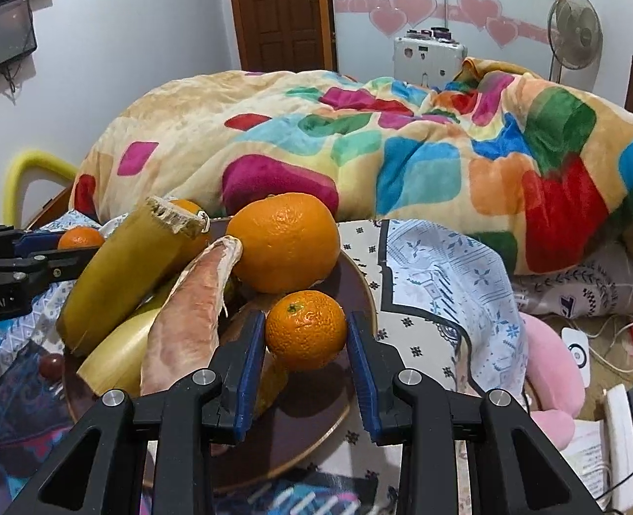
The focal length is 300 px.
Distance of the point at (349, 39) from the lens? (in m) Roughly is fine.
1.51 meters

Camera-to-dark brown plate at (351, 284) range? (in m) Roughly is fine.
0.18 meters

